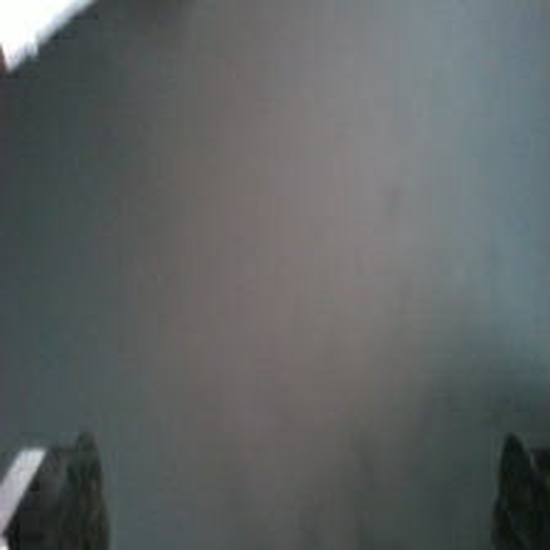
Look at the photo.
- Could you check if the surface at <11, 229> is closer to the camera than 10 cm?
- No.
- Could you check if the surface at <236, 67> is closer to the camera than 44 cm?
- Yes.
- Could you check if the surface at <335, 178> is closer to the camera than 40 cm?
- Yes.
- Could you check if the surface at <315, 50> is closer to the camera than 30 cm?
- Yes.
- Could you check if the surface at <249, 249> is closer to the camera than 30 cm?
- Yes.
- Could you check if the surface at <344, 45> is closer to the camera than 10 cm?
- No.
